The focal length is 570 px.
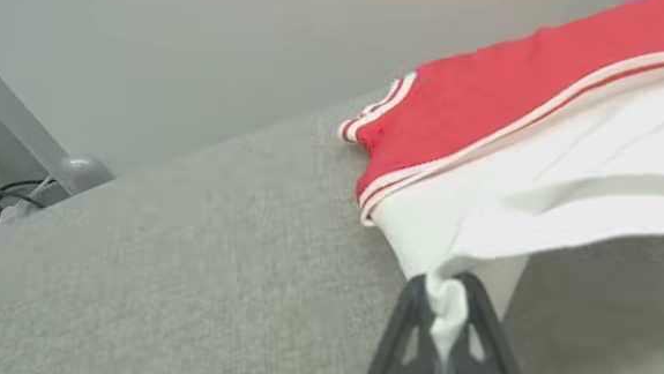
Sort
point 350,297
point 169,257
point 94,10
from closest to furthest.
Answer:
point 350,297 → point 169,257 → point 94,10

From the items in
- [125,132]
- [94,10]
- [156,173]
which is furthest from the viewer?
[125,132]

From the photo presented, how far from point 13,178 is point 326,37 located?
2.771ft

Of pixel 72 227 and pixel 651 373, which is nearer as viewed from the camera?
pixel 651 373

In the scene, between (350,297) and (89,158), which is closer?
(350,297)

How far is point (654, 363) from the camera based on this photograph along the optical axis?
0.15 metres

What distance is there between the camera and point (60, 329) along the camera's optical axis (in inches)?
9.82

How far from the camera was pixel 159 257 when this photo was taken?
26.0cm

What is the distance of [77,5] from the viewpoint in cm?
50.2

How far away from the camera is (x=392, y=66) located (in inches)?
21.80

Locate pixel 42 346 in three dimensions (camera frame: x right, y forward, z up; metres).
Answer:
(-0.120, 0.247, -0.067)

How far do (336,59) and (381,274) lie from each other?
1.218 ft

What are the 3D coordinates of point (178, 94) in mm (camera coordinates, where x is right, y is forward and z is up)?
(-139, 561, 85)

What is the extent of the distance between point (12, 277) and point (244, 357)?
0.16 metres

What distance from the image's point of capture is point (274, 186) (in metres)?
0.27

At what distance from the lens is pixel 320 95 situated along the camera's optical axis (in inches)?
22.39

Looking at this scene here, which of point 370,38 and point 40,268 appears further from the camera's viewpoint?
point 370,38

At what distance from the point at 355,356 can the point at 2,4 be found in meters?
0.46

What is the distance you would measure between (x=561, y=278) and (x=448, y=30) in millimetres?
398

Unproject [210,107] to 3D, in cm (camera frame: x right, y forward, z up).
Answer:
(-11.3, 57.3, 7.4)

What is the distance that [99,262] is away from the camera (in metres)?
0.28

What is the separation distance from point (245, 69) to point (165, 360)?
14.84 inches

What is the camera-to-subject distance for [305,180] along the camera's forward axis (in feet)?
0.88
